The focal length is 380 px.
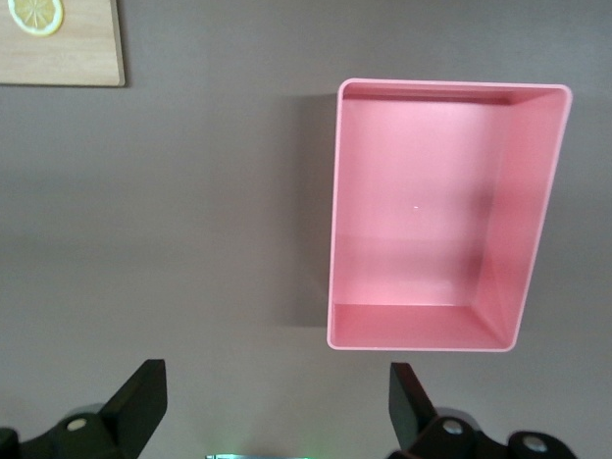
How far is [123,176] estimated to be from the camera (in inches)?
20.05

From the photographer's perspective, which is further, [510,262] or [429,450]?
[510,262]

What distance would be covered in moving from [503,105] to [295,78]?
0.872 feet

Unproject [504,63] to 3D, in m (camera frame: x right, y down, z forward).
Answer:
(0.246, -0.206, 0.466)

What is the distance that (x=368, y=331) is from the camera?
505mm

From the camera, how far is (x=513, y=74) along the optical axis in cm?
46.9

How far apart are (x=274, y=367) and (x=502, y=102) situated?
0.501 meters

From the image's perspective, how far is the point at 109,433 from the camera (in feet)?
0.355

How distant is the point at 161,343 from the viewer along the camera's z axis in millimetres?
590

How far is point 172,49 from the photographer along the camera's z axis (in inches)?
18.18

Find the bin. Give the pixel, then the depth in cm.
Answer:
(527, 210), 45.2 cm

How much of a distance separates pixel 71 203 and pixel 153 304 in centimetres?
18.3

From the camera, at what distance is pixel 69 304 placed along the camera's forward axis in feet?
1.866

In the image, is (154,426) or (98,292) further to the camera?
(98,292)

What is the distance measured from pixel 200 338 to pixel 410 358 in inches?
13.02

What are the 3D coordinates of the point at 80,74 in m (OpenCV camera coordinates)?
(-0.276, -0.191, 0.462)

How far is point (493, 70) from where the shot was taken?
468 mm

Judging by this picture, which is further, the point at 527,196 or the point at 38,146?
the point at 38,146
